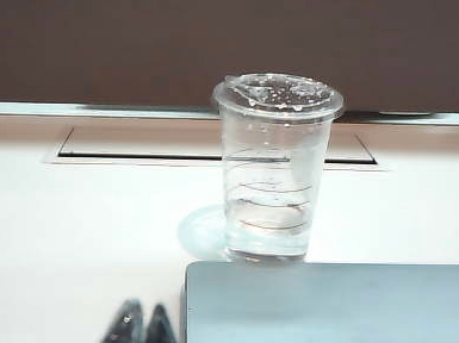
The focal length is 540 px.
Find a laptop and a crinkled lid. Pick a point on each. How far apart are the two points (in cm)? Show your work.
Laptop: at (301, 325), depth ≈ 34.6 cm
Crinkled lid: at (272, 95), depth ≈ 39.1 cm
Gap across the image ≈ 14.8 cm
Depth gap = 39.1 - 34.6 = 4.5 cm
Straight-line distance = sqrt(gap across the image^2 + depth gap^2) = sqrt(14.8^2 + 4.5^2) = 15.5 cm
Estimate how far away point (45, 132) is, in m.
0.692
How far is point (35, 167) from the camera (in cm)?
59.9
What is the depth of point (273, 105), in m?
0.374
